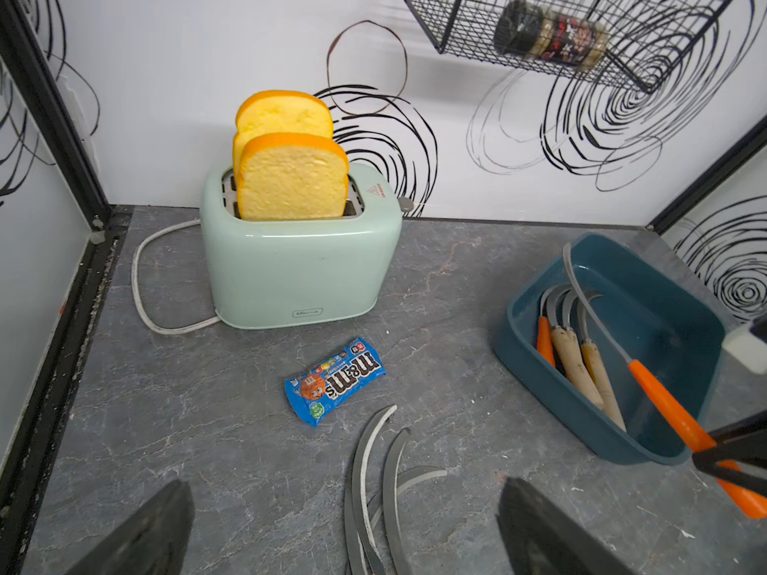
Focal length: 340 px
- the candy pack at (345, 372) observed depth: 42.0 cm
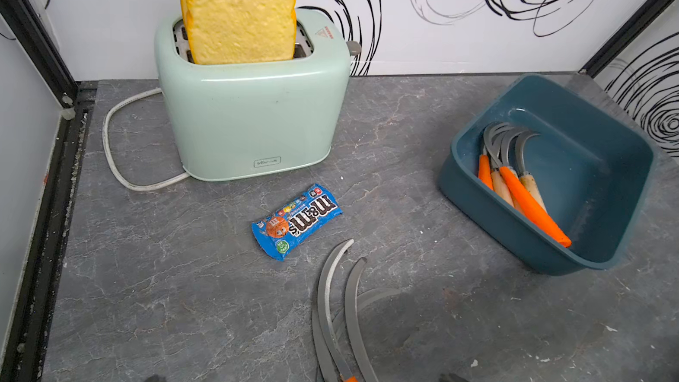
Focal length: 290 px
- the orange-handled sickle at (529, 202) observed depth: 42.6 cm
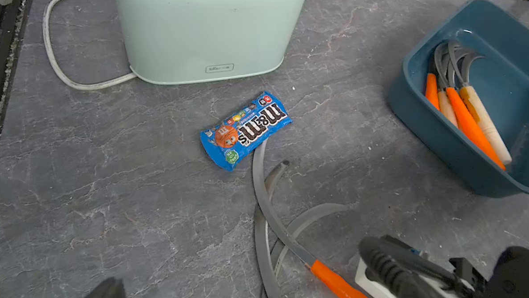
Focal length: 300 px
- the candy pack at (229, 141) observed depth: 38.5 cm
